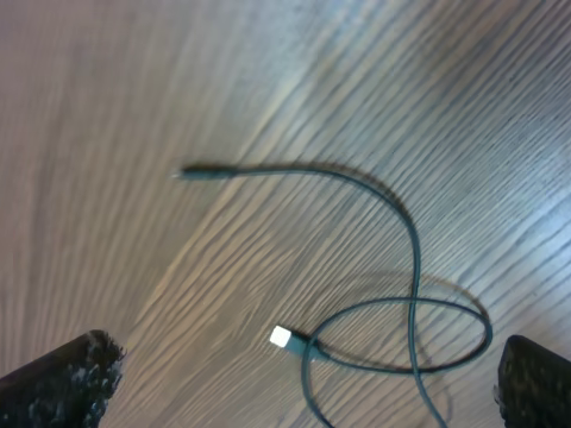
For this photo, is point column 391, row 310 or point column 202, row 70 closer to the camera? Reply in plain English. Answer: Point column 202, row 70 sits closer.
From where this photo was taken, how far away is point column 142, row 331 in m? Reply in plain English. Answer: About 0.358 m from the camera.
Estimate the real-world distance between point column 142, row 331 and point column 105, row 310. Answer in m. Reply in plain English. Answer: They're about 0.037 m apart.
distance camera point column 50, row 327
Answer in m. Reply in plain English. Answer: Looks like 0.388 m.
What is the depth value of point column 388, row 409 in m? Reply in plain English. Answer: It's about 0.333 m away.
